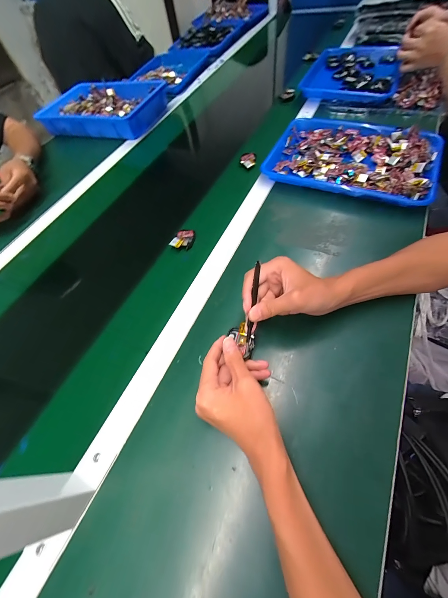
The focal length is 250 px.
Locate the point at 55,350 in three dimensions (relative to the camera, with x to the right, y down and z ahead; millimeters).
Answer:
(-539, 164, 807)

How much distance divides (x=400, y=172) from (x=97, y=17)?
1.189 meters

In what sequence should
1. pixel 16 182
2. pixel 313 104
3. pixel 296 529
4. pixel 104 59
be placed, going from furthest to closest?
pixel 104 59 > pixel 313 104 > pixel 16 182 > pixel 296 529

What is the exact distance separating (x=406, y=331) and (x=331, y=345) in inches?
4.04

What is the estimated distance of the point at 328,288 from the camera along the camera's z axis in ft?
1.064

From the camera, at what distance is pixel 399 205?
473 mm

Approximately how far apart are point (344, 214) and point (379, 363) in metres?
0.298

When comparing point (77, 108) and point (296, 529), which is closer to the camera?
point (296, 529)

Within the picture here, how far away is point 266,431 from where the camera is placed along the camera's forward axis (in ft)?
0.833

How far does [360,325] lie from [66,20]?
1.419 m

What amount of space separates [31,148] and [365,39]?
1.181 metres

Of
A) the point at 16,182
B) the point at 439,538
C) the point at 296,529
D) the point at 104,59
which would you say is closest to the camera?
the point at 296,529

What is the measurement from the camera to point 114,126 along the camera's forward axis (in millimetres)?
716

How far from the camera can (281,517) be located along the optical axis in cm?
21.8

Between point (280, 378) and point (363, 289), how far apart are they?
164 mm

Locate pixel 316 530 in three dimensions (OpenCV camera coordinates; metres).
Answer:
(0.082, 0.206, 0.224)

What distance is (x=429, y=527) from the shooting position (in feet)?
1.008

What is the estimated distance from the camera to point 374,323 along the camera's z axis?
1.195ft

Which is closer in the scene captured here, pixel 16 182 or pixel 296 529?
pixel 296 529

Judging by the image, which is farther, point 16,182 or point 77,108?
point 77,108

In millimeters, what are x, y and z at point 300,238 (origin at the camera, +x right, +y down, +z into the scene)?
(143, -112, 468)

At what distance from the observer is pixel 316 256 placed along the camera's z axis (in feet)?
1.460

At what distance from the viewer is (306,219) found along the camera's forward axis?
1.635 feet
